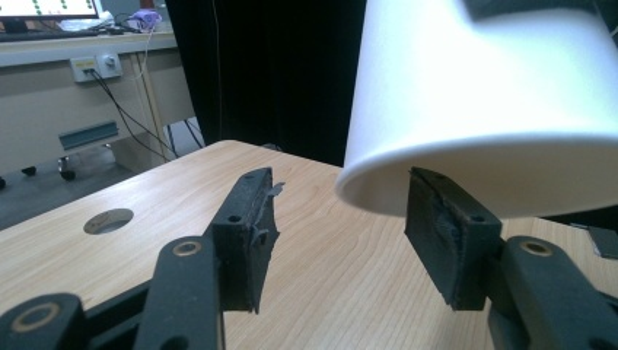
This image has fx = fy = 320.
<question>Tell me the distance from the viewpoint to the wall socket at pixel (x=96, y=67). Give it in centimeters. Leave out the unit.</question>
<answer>122.0</answer>
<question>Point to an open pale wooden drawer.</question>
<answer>No open pale wooden drawer in view.</answer>
